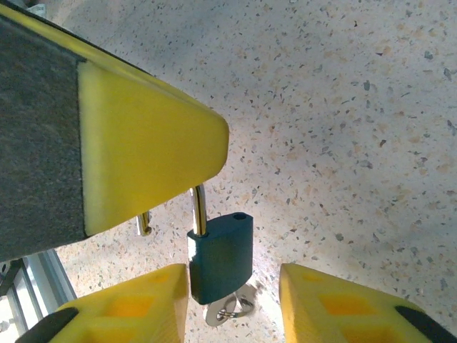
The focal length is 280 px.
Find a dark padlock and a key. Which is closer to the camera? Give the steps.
Dark padlock: at (222, 258), depth ≈ 8.5 cm
Key: at (230, 309), depth ≈ 14.4 cm
Depths: 8.5 < 14.4
Answer: dark padlock
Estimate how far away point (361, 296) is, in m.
0.068
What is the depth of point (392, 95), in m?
0.128
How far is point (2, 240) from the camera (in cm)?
5.5
